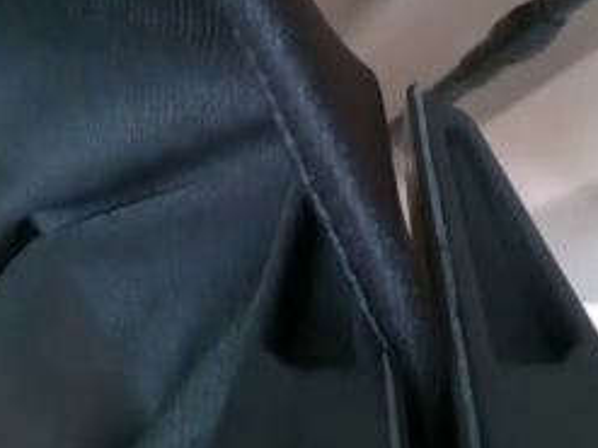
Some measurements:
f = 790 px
what is the distance from camera to the surface at (584, 52) minus the distance to the surface at (512, 35)
Use cm. A rough figure will do. Reply in plain English. -> Measured from the camera, the surface at (584, 52) sits behind the surface at (512, 35) by 18 centimeters.
Estimate depth: the surface at (516, 93). Use cm. A rough figure will do. Reply in plain English. -> The distance from the camera to the surface at (516, 93) comes out to 77 centimeters.
Say the depth of the surface at (560, 127). Use cm. A rough figure will do. Reply in plain English. -> Measured from the camera, the surface at (560, 127) is 78 centimeters away.
Checking: how far is the surface at (591, 56) from my camera right now (cm)? A rough figure will do. Reply in plain English. -> The surface at (591, 56) lies at roughly 66 centimeters from the camera.
how far away is the surface at (572, 190) from the camera in this shot
Use cm. A rough figure will do. Reply in plain English. -> Judging by eye, the surface at (572, 190) is 87 centimeters from the camera.
